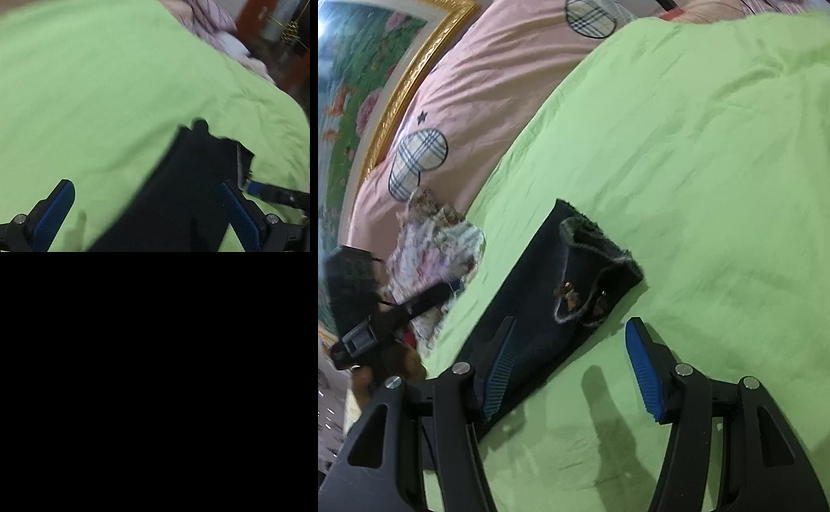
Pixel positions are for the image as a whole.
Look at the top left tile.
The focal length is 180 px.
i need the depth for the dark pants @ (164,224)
Approx. 152 millimeters.
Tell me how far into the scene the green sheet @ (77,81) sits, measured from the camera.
Approx. 232 millimeters.
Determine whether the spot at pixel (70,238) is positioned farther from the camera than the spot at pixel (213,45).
No.
